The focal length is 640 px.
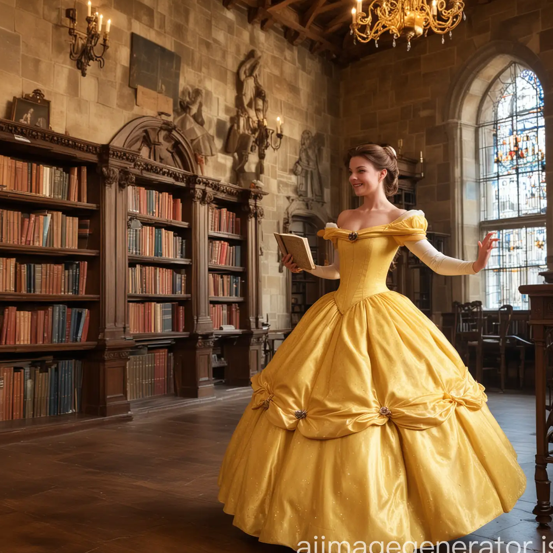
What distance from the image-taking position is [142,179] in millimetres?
6686

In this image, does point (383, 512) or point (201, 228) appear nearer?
point (383, 512)

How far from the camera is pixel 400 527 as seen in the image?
2089 mm

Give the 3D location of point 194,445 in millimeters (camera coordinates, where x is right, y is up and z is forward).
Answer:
(-583, -1202, 4590)

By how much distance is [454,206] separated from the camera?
9.87m

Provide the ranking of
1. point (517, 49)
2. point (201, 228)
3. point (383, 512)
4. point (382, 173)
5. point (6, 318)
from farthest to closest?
point (517, 49), point (201, 228), point (6, 318), point (382, 173), point (383, 512)

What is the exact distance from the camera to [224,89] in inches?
336

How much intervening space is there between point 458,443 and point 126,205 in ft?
15.0

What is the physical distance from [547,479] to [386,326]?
1.07 metres

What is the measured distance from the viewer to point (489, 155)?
10175 mm

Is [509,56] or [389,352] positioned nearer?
[389,352]

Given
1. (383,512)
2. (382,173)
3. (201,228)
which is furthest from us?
(201,228)

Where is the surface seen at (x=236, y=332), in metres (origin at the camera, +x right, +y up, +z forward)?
(-0.48, -0.67, 7.71)

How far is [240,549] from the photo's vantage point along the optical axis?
240 centimetres

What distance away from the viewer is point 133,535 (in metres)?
2.61

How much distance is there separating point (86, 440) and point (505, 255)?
7.23 metres

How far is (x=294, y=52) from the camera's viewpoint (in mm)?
9849

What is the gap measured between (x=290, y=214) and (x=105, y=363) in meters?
4.46

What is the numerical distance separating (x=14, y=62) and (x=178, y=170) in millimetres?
1880

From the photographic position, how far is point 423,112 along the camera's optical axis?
33.3 ft

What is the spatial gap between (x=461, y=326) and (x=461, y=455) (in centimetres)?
678

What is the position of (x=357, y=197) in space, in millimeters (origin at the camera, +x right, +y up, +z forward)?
(1352, 1320, 10746)
